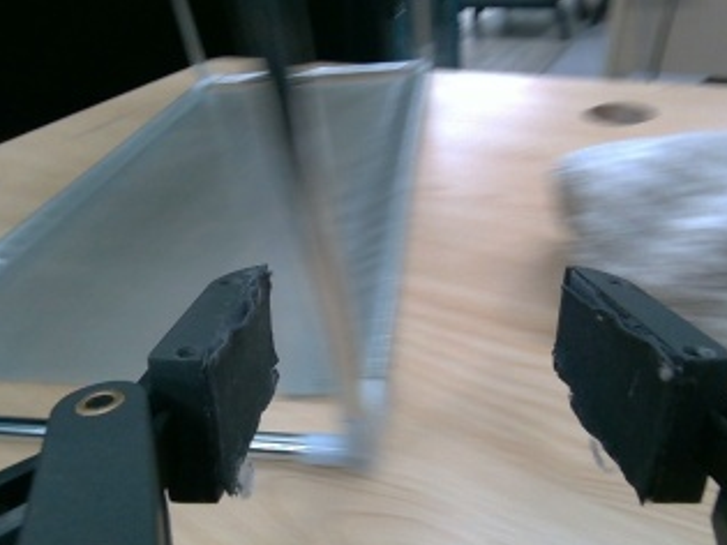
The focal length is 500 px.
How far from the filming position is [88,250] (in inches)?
13.04

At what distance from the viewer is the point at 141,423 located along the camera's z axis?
6.4 cm

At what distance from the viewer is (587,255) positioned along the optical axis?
0.681ft

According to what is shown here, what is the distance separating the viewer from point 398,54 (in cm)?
157.5

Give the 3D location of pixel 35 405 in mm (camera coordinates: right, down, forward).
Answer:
(-147, 59, 226)

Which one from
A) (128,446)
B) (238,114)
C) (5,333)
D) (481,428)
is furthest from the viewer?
(238,114)

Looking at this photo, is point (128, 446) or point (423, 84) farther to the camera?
point (423, 84)

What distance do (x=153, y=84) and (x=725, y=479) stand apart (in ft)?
2.34

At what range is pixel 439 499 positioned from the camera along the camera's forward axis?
16.8cm

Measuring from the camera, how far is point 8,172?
0.46 m

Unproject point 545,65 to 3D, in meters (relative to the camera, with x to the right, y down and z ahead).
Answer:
(0.968, -1.095, 2.629)

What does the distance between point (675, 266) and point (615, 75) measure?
151.2 centimetres

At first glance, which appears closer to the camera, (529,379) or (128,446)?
(128,446)

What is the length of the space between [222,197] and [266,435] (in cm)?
21.7

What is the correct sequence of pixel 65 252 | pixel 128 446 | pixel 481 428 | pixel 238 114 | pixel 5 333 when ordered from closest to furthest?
pixel 128 446 → pixel 481 428 → pixel 5 333 → pixel 65 252 → pixel 238 114

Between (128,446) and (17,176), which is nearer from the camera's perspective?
(128,446)

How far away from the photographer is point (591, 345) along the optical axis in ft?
0.29

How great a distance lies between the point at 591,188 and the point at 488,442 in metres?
0.11

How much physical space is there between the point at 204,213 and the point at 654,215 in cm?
27.6

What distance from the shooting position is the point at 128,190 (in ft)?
1.30

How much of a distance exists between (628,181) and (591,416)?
144 mm

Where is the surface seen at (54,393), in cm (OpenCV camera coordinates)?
(-14.1, 5.5, 23.1)

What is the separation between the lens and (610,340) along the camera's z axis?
0.08 metres
